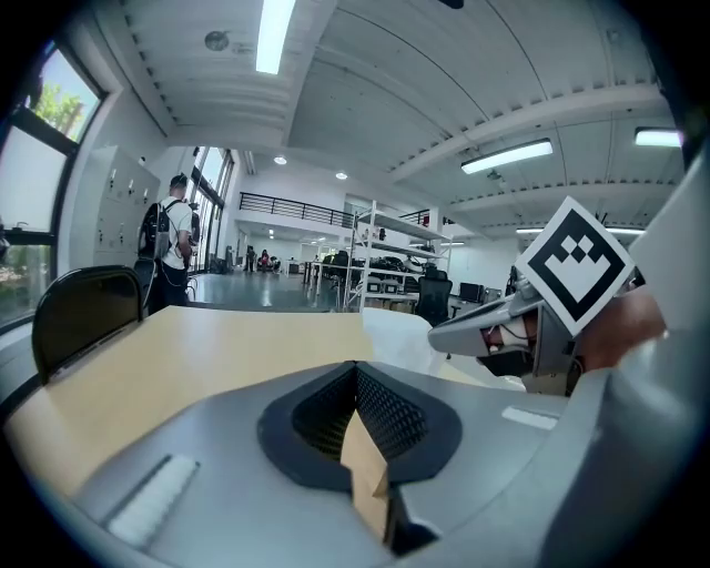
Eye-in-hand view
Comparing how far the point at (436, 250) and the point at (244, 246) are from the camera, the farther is the point at (244, 246).
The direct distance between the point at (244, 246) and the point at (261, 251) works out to 0.60m.
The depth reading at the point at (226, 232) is 4.01m.
